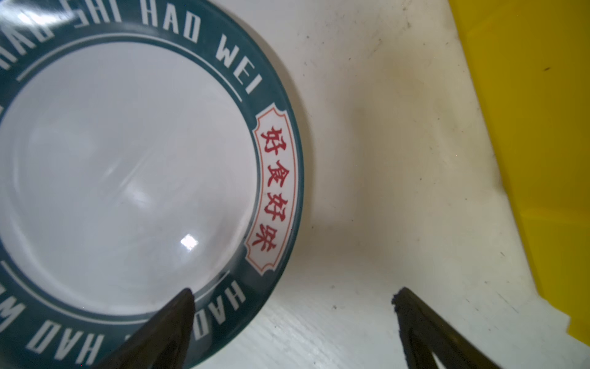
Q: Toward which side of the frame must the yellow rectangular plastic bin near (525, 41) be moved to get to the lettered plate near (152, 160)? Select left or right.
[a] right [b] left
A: [b]
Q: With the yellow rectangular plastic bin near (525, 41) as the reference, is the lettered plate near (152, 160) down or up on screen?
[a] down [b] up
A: [a]
